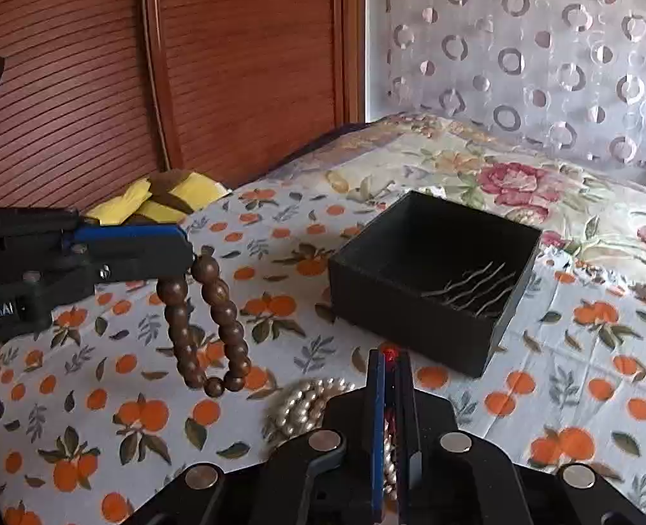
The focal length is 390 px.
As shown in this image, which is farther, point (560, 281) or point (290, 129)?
point (290, 129)

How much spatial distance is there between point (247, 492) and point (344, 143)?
1.231m

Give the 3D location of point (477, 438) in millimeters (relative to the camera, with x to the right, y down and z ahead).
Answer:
(33, 39, 75)

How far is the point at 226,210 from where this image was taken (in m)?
0.480

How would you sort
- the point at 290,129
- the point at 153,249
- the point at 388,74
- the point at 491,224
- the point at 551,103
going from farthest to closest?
the point at 388,74 → the point at 551,103 → the point at 290,129 → the point at 491,224 → the point at 153,249

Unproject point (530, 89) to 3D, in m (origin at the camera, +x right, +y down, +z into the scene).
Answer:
(1.044, -0.915, 1.691)

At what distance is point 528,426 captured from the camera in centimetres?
21.0

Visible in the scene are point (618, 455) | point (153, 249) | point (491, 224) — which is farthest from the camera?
point (491, 224)

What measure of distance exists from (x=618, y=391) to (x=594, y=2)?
1.973 meters

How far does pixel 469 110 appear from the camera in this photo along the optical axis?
1.988 metres

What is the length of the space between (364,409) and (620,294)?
0.328 m

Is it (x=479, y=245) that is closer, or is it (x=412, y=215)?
(x=479, y=245)

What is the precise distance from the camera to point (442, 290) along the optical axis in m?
0.304

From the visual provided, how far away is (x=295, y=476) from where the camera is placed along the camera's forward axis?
2.71 inches

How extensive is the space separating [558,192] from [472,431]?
102.1 cm

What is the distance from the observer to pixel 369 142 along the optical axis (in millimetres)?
1235

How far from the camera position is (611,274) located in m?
0.687

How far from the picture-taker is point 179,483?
0.067m

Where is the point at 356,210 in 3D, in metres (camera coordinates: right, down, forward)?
(0.037, -0.060, 0.446)

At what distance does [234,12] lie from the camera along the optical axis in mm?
902

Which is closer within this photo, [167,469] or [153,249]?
[153,249]

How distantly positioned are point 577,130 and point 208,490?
2.173 meters

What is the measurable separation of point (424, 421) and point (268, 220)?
383 millimetres
